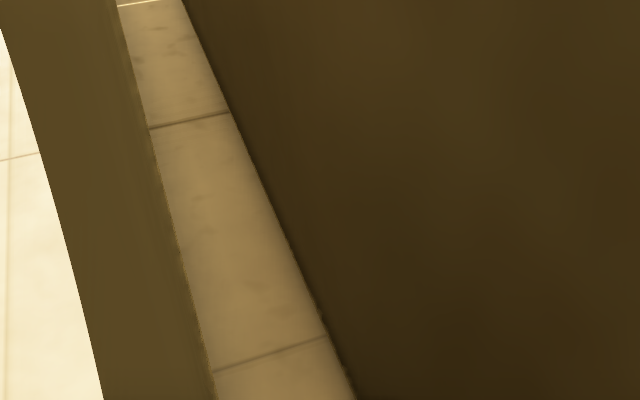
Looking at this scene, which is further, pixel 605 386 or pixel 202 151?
pixel 202 151

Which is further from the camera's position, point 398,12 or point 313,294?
point 313,294

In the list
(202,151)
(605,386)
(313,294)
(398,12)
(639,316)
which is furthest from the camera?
(202,151)

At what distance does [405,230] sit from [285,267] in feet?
1.116

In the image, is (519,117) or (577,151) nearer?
(577,151)

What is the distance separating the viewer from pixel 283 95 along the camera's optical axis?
507 millimetres

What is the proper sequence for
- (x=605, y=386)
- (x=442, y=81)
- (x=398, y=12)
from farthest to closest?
1. (x=398, y=12)
2. (x=442, y=81)
3. (x=605, y=386)

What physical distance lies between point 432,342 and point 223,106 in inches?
24.15

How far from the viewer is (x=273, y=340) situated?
0.574 metres

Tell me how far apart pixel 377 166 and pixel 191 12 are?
780 mm

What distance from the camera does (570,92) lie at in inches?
6.61

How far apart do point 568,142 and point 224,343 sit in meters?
0.460

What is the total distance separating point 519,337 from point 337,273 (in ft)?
0.857

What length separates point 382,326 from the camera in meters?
0.399

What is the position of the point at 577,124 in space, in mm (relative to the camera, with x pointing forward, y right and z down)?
(168, 75, -22)

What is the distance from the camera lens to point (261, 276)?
0.631m

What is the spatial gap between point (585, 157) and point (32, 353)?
0.557 meters

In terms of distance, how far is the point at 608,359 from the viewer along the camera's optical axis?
0.181 m

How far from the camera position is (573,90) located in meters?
0.166

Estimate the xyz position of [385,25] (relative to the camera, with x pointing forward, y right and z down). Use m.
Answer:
(0.275, 0.031, -0.083)

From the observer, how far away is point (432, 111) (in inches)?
9.90

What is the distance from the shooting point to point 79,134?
0.095ft

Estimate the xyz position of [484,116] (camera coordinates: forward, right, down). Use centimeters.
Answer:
(21.4, 6.1, -3.1)
